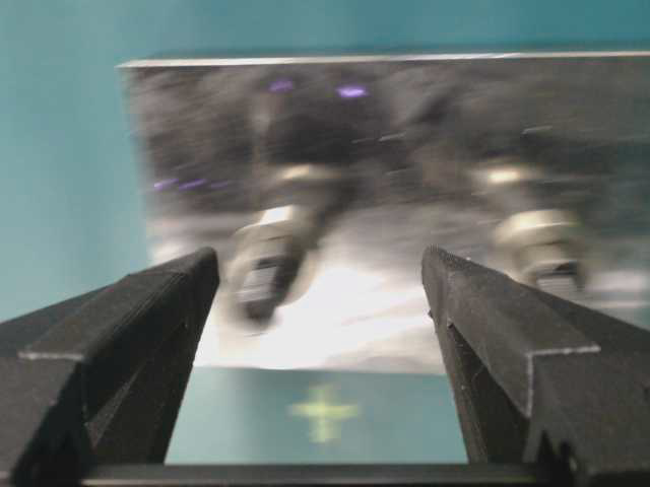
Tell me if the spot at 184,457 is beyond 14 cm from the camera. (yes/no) Yes.
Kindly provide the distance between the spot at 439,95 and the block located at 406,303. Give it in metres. Roughly 0.065 m.
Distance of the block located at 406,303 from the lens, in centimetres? Roughly 20.7 cm.
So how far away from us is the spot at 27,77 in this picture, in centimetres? Roughly 21.5 cm.
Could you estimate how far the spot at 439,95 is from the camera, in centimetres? Roughly 18.2 cm.
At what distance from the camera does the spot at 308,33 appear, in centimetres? Roughly 20.1 cm.
